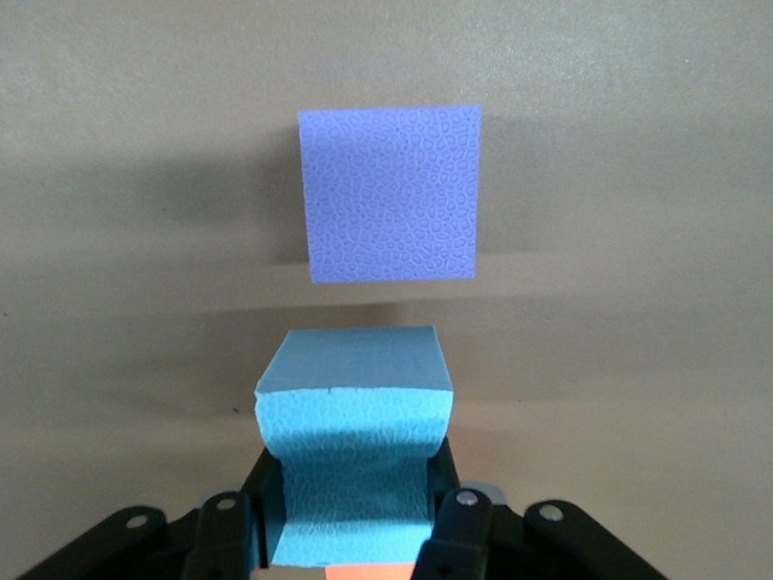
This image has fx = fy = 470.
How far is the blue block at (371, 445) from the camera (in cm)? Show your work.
Real size ≈ 5.1 cm
Edges: (270, 450), (440, 443)
Size in the image = √((440 - 270)² + (450 - 443)²) = 170 px
Depth = focal length · real size / size in the image = 470 · 5.1 / 170 = 14.1 cm
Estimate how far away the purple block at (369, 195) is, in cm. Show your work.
Real size ≈ 5.8 cm
Edges: (304, 197), (475, 192)
Size in the image = √((475 - 304)² + (197 - 192)²) = 171 px
Depth = focal length · real size / size in the image = 470 · 5.8 / 171 = 15.9 cm
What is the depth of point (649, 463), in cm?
27.2
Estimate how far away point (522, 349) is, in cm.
24.6
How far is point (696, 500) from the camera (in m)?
0.282
